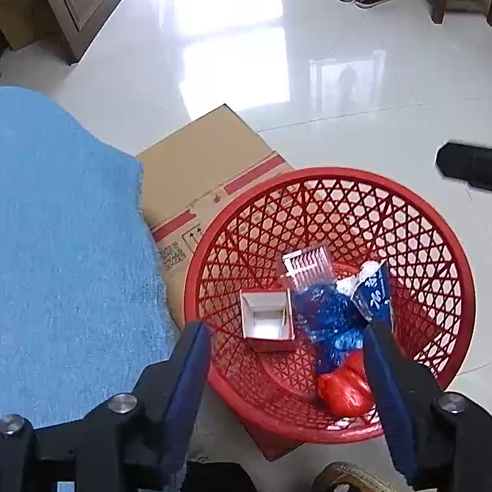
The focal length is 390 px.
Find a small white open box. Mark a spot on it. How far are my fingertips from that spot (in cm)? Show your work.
Where the fingertips would meet: pixel (283, 332), depth ≈ 13.1 cm
Small white open box: pixel (266, 322), depth ≈ 34.5 cm
Ahead = object depth − fingertip depth = 34.5 − 13.1 = 21.4 cm
Right of the fingertips ≈ -1.6 cm
Down from the fingertips ≈ 4.8 cm
Distance = √(ahead² + right² + down²) = √(21.4² + (-1.6)² + 4.8²) = 22.0 cm
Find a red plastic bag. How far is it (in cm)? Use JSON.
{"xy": [345, 388], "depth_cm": 30.0}
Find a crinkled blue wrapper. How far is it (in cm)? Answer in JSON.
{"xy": [326, 313], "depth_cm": 35.0}
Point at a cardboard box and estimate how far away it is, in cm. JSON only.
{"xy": [203, 165], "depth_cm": 52.8}
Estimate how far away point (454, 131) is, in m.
1.080
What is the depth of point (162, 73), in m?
1.322
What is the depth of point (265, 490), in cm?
64.5
